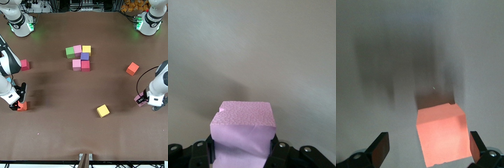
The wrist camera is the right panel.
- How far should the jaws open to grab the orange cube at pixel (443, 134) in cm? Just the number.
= 6.3
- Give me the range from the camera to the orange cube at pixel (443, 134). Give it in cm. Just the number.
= 17.5
